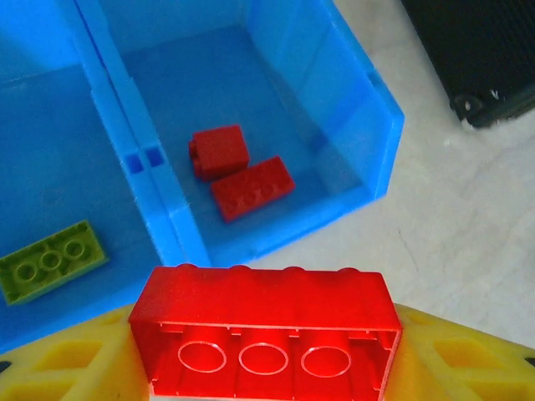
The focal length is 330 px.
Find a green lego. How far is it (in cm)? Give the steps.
Position in the image: (34, 271)
Opposite edges: (38, 241), (59, 285)
Size in the image = √((59 − 38)² + (285 − 241)²) = 49 px
Real size ≈ 3.3 cm
Distance from the camera = focal length × real size / size in the image = 330 × 3.3 / 49 = 22.2 cm
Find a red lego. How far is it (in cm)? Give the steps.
Position in the image: (292, 333)
Opposite edges: (132, 330), (399, 336)
Size in the image = √((399 − 132)² + (336 − 330)²) = 267 px
Real size ≈ 6.1 cm
Distance from the camera = focal length × real size / size in the image = 330 × 6.1 / 267 = 7.5 cm
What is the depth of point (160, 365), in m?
0.081
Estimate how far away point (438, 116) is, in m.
0.349
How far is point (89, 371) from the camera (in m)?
0.061
